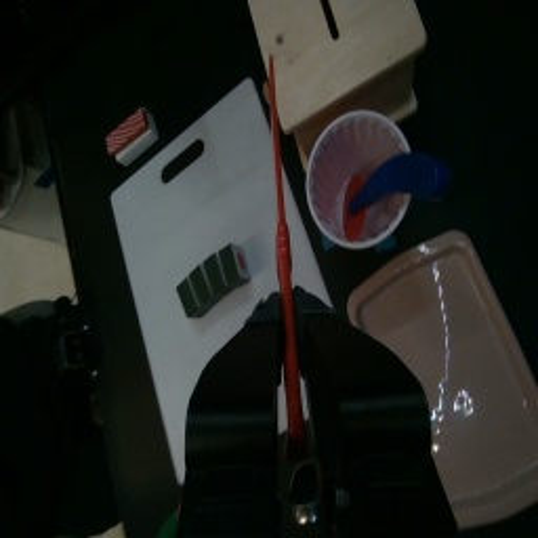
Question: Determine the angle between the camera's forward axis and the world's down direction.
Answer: 20 deg.

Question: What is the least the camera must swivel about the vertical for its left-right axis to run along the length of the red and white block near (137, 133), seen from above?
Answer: 24 deg.

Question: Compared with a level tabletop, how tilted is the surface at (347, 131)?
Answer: 84 deg.

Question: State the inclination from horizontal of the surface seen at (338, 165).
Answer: 77 deg.

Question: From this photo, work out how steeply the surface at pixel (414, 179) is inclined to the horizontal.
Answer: 58 deg.

